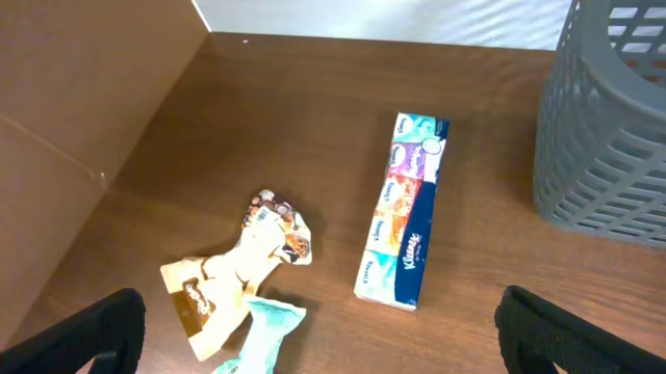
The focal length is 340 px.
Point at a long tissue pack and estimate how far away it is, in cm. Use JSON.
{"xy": [389, 279], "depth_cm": 39.4}
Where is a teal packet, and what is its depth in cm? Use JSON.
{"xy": [278, 316], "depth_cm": 42.9}
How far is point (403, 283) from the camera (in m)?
0.390
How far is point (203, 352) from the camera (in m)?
0.435
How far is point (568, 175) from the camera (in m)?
0.328
